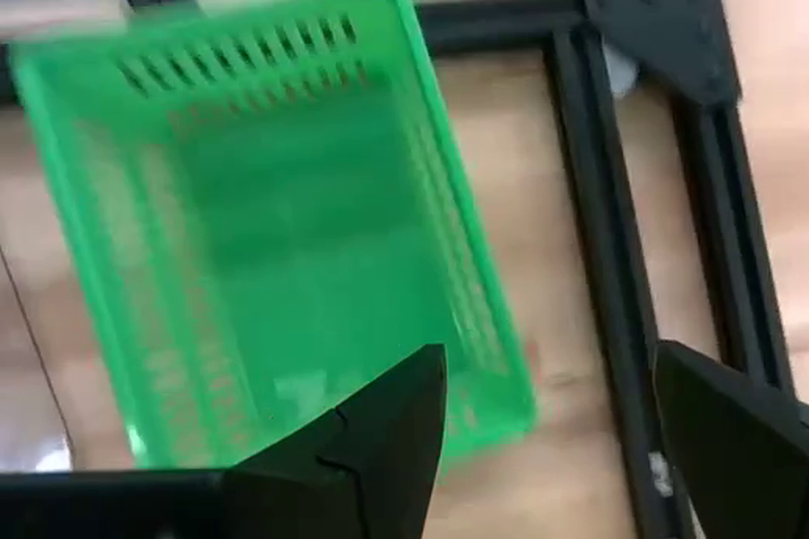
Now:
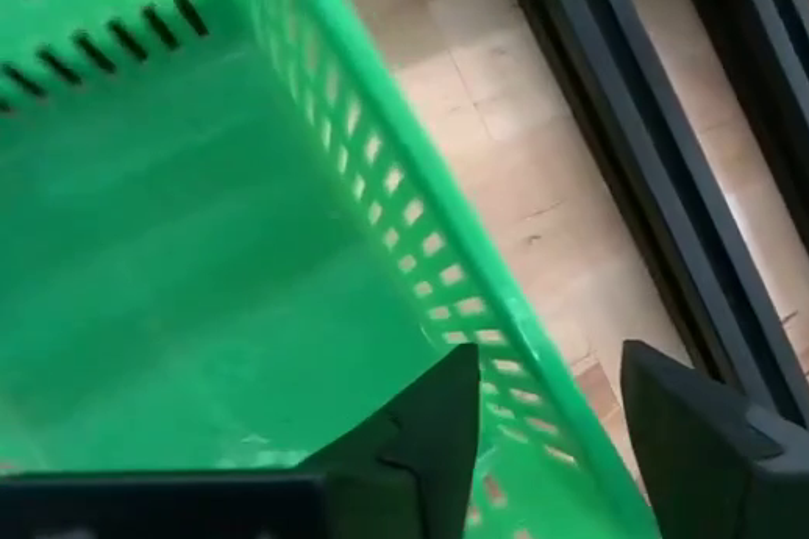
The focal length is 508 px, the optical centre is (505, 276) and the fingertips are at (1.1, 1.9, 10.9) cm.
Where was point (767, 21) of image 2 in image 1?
[708, 149]
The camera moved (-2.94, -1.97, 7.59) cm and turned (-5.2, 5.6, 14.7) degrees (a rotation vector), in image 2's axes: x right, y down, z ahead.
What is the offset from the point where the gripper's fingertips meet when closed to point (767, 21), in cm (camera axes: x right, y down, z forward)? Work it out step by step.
Match in image 1: (708, 149)
Lens distortion: small
Without the rotation = (708, 149) rotated by (5.2, -5.6, -14.7) degrees = (614, 62)
Shift in x = 614 − 767 = -153 px
Pixels from centre = 614 − 505 = 109 px
Depth = (focal length × move right − pixels from centre × move ahead) / shift = (508 × (-2.94) − 109 × 7.59) / (-153) = (-1493.52 − 827.31) / (-153) = -2320.83 / (-153) = 15.2 cm
Right of the camera ≈ 7.9 cm
Down from the camera ≈ -7.8 cm
Offset = (right, down, depth) − fingertips = (7.9, -7.8, 15.2) − (1.1, 1.9, 10.9) = (6.8, -9.7, 4.3) cm
Would closing now pinch that exact spot? no
